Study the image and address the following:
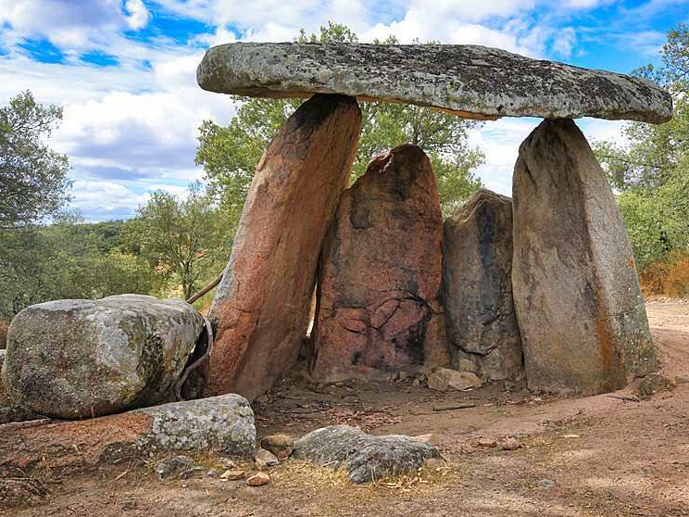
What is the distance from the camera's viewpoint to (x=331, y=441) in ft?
13.7

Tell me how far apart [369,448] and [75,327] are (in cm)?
216

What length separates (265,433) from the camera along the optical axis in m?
5.60

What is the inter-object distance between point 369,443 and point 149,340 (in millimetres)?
1824

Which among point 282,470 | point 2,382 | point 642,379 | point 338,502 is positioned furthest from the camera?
point 642,379

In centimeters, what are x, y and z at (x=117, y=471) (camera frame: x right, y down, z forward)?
(-141, 132, 395)

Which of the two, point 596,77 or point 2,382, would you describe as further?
point 596,77

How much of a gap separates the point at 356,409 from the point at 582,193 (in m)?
3.19

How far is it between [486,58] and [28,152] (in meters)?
10.5

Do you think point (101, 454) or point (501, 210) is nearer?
point (101, 454)

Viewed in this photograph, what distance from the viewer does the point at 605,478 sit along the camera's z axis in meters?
3.44

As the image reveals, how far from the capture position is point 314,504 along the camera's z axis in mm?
3145

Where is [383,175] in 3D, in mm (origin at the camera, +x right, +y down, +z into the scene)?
(484, -1008, 7522)

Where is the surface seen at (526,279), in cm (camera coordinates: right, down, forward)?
(194, 22, 646)

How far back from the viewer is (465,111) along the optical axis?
17.9 feet

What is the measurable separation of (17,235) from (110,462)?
1045cm

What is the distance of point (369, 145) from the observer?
57.4 feet

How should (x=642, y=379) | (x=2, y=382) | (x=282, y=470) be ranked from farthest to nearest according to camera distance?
(x=642, y=379), (x=2, y=382), (x=282, y=470)

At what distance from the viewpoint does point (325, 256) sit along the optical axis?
7323 millimetres

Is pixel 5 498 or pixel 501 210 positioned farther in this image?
pixel 501 210

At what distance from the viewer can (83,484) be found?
12.5 ft

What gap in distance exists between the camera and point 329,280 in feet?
23.8

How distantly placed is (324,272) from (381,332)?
971mm
